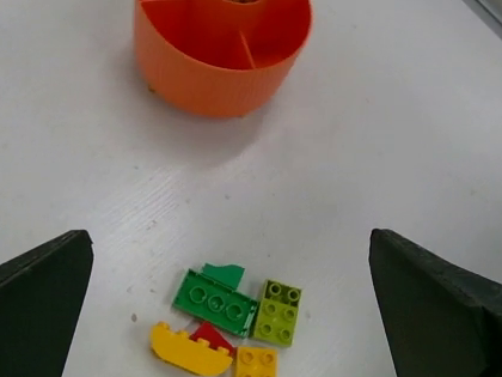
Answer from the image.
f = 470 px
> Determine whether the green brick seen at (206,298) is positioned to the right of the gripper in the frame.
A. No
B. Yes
A
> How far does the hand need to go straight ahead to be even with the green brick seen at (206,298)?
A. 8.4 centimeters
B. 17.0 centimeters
A
